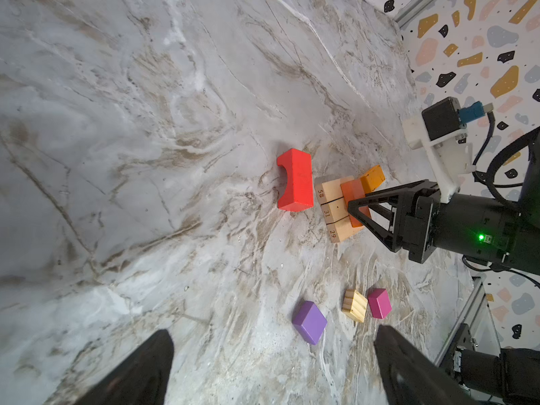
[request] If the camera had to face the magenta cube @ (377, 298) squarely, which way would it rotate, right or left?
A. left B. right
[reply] B.
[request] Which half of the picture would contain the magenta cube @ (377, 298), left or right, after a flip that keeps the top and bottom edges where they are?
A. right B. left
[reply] B.
